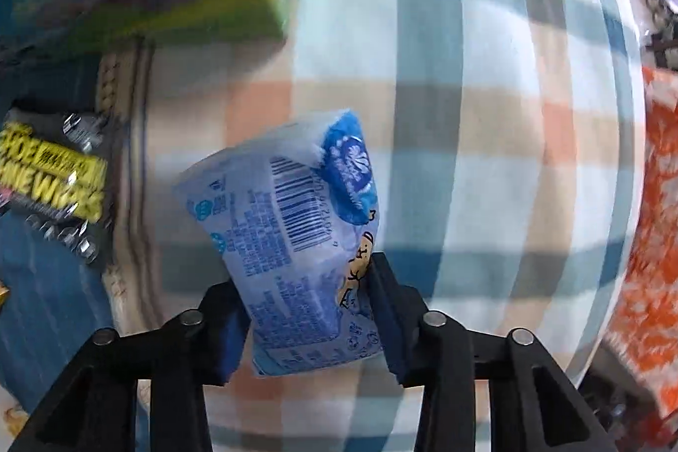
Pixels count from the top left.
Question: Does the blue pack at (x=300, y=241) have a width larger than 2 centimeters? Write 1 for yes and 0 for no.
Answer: 1

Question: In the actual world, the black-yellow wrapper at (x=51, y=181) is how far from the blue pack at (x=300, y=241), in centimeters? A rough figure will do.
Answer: 14 centimeters.

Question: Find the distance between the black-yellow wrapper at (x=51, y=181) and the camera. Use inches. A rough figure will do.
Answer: 5 inches.

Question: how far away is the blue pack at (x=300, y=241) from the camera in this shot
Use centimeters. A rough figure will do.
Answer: 9 centimeters.

